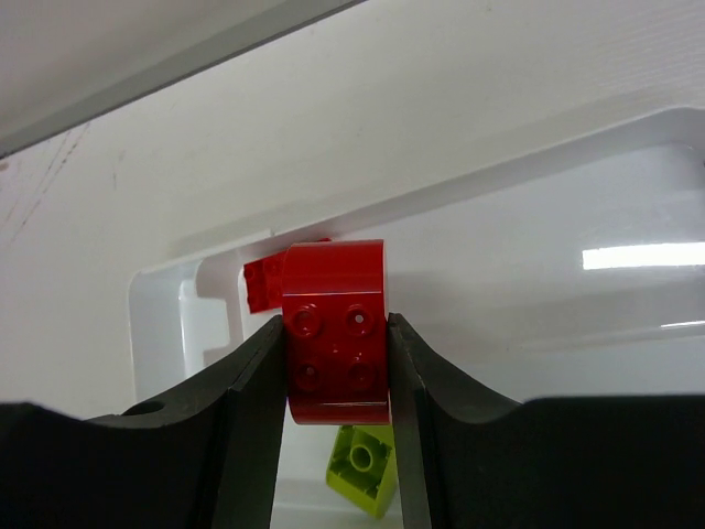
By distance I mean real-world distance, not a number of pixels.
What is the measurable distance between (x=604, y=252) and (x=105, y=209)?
15.56 inches

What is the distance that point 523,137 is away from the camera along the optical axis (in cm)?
20.8

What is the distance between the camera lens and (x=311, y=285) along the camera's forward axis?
0.133m

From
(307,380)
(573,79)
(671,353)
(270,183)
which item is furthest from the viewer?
(270,183)

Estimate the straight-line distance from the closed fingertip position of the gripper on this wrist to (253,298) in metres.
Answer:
0.122

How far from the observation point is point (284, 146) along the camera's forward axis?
11.23 inches

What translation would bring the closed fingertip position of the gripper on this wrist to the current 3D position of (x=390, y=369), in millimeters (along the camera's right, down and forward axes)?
(16, 10, -24)

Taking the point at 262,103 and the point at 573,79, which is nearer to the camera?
the point at 573,79

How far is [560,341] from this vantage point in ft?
0.633

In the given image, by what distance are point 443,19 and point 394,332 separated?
0.627 feet

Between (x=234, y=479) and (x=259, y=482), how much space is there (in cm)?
2.2

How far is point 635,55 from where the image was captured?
0.186 metres

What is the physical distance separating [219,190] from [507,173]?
0.207 metres

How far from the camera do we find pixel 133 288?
0.971 feet

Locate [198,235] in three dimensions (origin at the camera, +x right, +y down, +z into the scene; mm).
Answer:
(-116, -24, 324)

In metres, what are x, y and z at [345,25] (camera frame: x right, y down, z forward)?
(-0.006, -0.149, 0.266)

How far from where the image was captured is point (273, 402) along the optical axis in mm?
112

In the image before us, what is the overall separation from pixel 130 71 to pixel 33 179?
0.669 feet

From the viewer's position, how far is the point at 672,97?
0.179 metres

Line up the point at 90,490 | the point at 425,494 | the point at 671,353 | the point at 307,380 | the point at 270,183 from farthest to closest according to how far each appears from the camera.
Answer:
the point at 270,183 > the point at 671,353 > the point at 307,380 > the point at 425,494 > the point at 90,490

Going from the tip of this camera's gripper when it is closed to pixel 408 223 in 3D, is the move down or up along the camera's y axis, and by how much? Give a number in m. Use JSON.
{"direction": "up", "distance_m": 0.043}

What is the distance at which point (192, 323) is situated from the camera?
31.9 cm

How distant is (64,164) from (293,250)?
0.412 metres

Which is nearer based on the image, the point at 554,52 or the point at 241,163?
the point at 554,52

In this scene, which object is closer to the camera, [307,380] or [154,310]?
[307,380]

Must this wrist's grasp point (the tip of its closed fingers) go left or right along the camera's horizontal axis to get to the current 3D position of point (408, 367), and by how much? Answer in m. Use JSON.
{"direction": "right", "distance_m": 0.017}

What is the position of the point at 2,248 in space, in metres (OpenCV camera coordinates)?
(-0.409, -0.022, 0.500)
